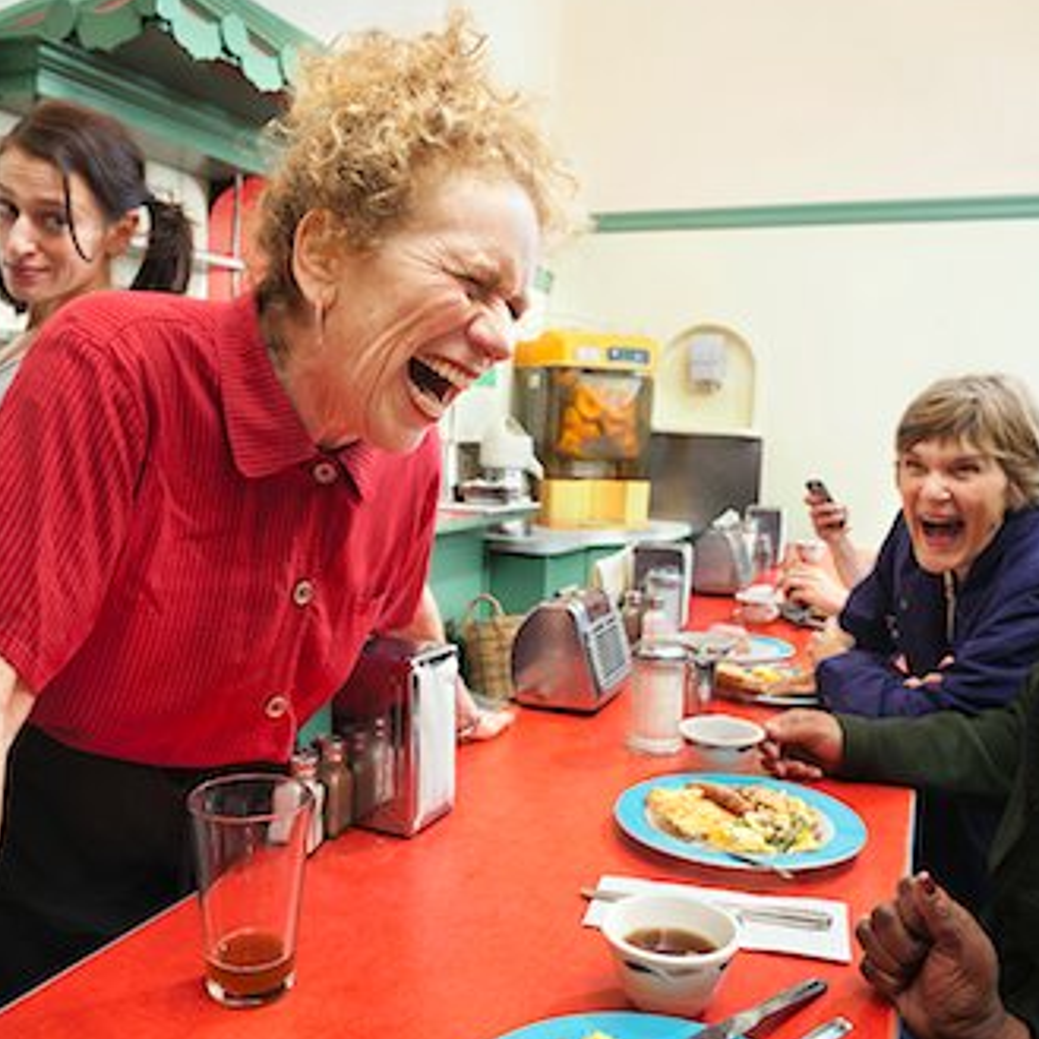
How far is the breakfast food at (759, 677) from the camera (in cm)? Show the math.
Endpoints: (715, 678), (814, 681)
Physical span ≈ 21.6 cm
Span in pixels = √((814 - 715)² + (681 - 678)²) = 99 px
Focal length ≈ 970 px
Distance from the camera = focal length · physical span / span in pixels = 970 · 21.6 / 99 = 211.6 cm
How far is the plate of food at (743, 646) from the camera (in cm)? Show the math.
Endpoints: (678, 637), (795, 651)
Physical span ≈ 30.3 cm
Span in pixels = √((795 - 678)² + (651 - 637)²) = 118 px
Distance from the camera = focal length · physical span / span in pixels = 970 · 30.3 / 118 = 249.1 cm
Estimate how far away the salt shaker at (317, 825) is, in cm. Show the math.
Endpoints: (301, 750), (318, 849)
Physical span ≈ 12.9 cm
Span in pixels = √((318 - 301)² + (849 - 750)²) = 100 px
Distance from the camera = focal length · physical span / span in pixels = 970 · 12.9 / 100 = 125.1 cm
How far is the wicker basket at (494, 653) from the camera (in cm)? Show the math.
Endpoints: (492, 594), (479, 696)
Physical span ≈ 22.1 cm
Span in pixels = √((492 - 479)² + (696 - 594)²) = 103 px
Distance from the camera = focal length · physical span / span in pixels = 970 · 22.1 / 103 = 208.1 cm
